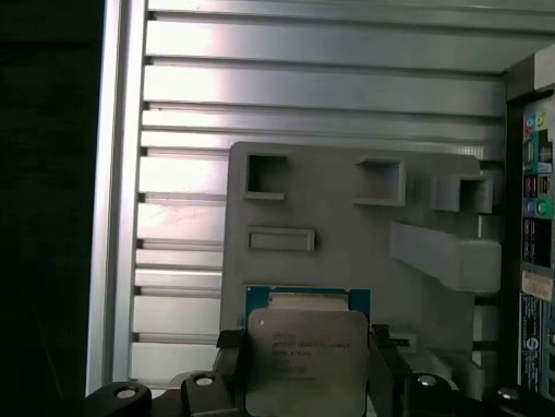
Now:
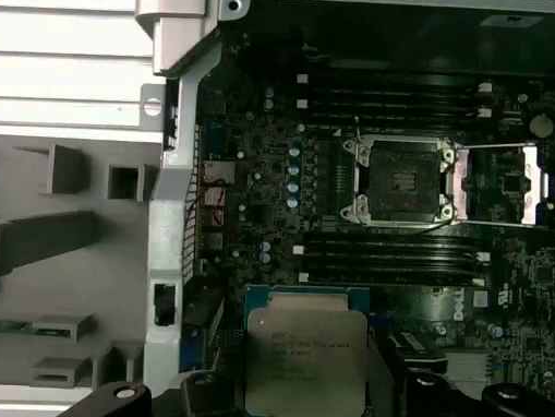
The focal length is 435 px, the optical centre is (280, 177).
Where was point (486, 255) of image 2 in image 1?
out of view
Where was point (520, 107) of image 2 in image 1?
out of view
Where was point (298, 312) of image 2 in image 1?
moved
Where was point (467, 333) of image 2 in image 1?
out of view
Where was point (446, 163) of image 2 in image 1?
out of view
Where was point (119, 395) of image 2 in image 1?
on the gripper
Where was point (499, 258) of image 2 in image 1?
out of view
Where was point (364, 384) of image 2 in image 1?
on the gripper
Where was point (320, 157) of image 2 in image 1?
out of view
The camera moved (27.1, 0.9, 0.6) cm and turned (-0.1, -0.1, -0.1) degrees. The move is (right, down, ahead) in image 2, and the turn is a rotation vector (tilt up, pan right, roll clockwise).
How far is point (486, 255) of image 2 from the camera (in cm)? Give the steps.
Same point in image 1: out of view, so can't triangulate
Estimated depth ≈ 34.0 cm
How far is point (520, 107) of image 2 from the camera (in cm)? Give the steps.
Same point in image 1: out of view, so can't triangulate
Estimated depth ≈ 36.2 cm
